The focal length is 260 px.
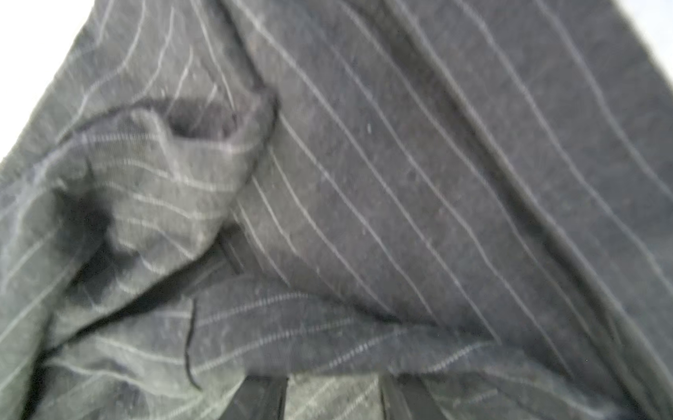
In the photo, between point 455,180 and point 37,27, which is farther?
point 37,27

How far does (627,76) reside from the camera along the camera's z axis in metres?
0.061

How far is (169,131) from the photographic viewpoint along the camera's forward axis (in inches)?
3.30

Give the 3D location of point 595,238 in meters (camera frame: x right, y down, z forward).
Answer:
(0.068, 0.007, 0.072)

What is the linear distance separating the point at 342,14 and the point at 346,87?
1.9cm

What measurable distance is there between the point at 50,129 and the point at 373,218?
0.433 feet

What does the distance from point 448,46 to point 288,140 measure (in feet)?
0.162

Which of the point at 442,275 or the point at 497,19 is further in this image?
the point at 442,275

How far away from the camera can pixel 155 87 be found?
0.088 metres

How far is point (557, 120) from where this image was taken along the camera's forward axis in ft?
0.217

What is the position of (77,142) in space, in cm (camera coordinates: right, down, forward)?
(-8.8, -2.2, 8.6)

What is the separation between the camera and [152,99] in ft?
0.291

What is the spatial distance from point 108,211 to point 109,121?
30 millimetres

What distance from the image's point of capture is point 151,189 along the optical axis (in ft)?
0.288

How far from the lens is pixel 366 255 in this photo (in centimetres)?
9.0

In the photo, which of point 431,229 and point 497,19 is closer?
point 497,19

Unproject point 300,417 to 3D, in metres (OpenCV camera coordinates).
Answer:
(-0.013, 0.071, 0.100)

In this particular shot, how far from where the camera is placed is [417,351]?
79 millimetres

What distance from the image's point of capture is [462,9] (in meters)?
0.065

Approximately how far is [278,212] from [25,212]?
0.078 m

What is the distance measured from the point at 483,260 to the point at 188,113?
10.4 cm
